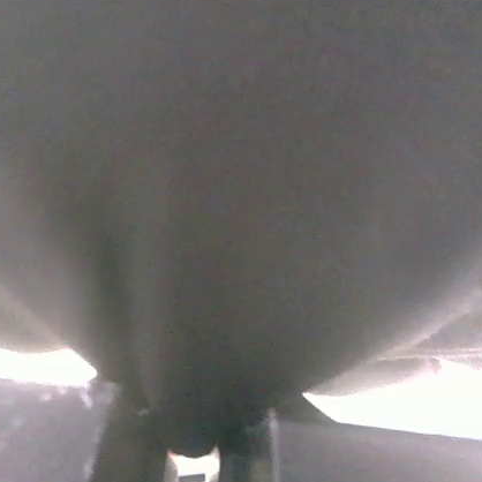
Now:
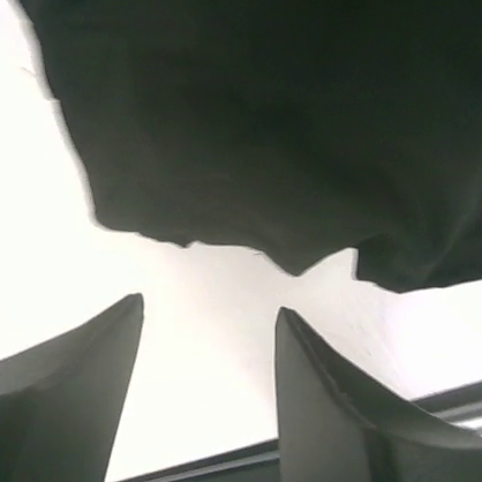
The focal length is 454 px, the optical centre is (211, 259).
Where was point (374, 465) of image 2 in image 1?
on the gripper
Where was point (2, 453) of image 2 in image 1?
on the gripper
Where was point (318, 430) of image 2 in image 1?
on the gripper
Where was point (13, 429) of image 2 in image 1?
on the gripper
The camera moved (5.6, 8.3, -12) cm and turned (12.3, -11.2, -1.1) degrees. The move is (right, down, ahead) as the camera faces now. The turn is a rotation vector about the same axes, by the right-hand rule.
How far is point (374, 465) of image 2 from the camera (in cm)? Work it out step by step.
In image 1: it moves with the camera, so can't triangulate
Estimated depth ≈ 6.6 cm
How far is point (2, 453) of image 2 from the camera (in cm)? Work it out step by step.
In image 1: it moves with the camera, so can't triangulate
Estimated depth ≈ 6.7 cm
